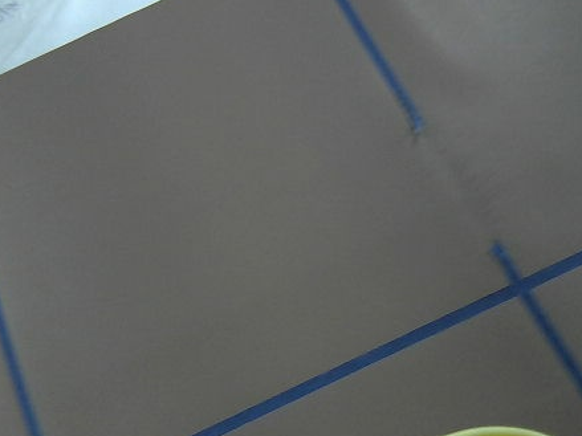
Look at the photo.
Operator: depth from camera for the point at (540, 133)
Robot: 502 mm
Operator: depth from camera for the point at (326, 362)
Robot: 468 mm
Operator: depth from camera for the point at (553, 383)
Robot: 435 mm
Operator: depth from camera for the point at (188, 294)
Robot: 505 mm
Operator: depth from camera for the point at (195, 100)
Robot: 567 mm
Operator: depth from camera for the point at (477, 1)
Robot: 553 mm
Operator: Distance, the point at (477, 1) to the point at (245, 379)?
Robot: 384 mm
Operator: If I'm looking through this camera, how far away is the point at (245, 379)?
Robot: 473 mm
